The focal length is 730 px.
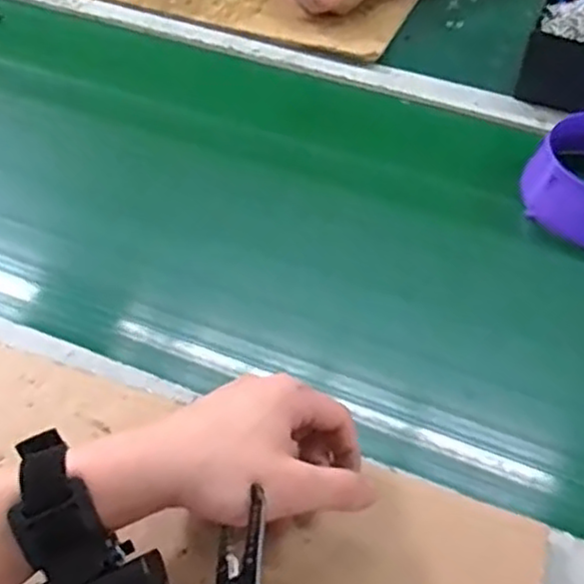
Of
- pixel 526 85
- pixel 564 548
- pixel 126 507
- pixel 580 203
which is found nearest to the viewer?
pixel 126 507

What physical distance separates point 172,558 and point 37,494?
4.08 inches

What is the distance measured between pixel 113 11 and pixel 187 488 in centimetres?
64.9

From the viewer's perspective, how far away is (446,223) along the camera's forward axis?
66.3 cm

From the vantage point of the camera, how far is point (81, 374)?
0.47m

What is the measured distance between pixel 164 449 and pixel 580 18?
594mm

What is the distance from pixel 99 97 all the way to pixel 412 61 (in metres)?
0.33

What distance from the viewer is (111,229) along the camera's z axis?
618 millimetres

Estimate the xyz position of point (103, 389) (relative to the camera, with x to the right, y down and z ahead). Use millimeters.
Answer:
(-123, 64, 468)

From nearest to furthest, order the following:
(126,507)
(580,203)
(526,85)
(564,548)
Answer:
(126,507) → (564,548) → (580,203) → (526,85)

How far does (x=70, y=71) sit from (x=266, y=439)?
20.97 inches

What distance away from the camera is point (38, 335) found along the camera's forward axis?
0.51m

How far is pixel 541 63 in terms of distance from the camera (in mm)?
709

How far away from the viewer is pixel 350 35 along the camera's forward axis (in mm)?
784

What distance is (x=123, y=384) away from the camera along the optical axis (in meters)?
0.47

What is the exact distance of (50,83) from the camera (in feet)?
2.39

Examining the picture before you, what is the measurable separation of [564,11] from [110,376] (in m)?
0.56

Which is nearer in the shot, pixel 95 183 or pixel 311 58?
pixel 95 183

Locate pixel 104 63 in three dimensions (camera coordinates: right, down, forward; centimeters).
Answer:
(-19.8, -24.0, 76.1)

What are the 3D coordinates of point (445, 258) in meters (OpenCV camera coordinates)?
(0.136, -0.030, 0.648)

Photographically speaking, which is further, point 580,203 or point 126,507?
point 580,203

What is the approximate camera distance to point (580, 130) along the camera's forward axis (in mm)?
616
